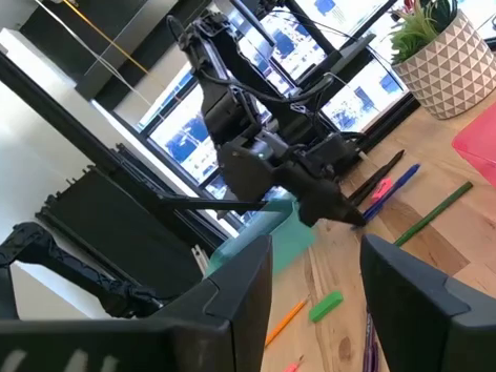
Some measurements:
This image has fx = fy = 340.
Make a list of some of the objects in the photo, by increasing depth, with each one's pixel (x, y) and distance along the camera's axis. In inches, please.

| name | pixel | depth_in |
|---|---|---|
| green pencil | [468, 186] | 15.9 |
| green eraser | [333, 300] | 17.0 |
| green succulent plant | [424, 20] | 20.7 |

